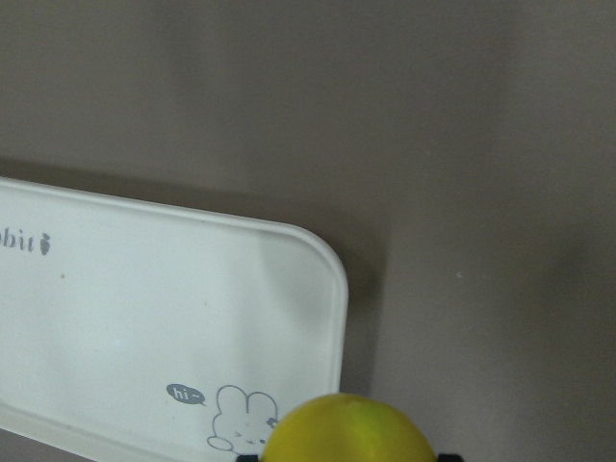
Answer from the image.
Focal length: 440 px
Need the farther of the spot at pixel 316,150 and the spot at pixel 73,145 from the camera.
the spot at pixel 73,145
